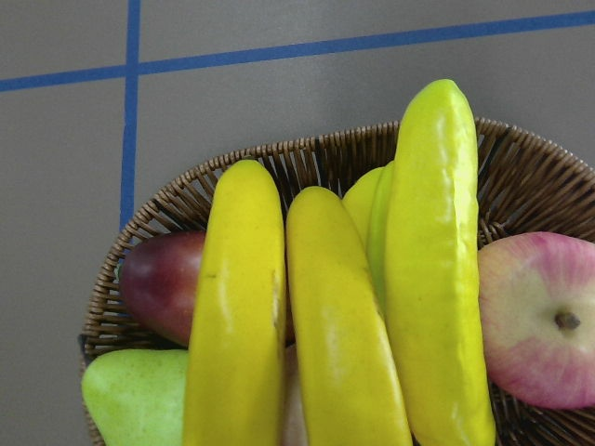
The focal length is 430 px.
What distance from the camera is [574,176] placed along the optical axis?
0.757ft

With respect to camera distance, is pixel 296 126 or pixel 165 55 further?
pixel 165 55

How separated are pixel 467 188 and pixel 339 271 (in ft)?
0.210

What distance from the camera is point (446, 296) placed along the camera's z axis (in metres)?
0.168

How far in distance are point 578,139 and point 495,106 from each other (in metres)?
0.055

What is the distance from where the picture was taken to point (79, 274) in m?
0.301

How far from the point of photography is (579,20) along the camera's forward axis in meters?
0.290

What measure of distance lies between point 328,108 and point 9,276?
25.7 cm

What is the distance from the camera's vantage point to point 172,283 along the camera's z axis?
22.7cm

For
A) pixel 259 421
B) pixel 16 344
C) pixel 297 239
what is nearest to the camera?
pixel 259 421

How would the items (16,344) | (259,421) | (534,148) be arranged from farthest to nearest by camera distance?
(16,344), (534,148), (259,421)

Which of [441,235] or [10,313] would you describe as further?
[10,313]

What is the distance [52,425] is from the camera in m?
0.285

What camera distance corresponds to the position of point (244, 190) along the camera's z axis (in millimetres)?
205

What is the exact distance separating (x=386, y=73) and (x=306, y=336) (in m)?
0.207

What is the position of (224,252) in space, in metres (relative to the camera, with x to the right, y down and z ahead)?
(-0.031, 0.013, 0.183)

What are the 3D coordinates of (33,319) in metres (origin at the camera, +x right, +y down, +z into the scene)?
(-0.185, 0.068, 0.299)

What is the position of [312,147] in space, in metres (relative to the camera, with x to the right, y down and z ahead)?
(0.009, -0.044, 0.252)

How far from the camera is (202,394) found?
0.161 meters

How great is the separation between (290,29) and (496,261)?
0.221 meters

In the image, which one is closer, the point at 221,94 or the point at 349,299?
the point at 349,299

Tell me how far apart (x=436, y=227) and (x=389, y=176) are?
0.045 meters

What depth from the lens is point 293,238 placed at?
199mm
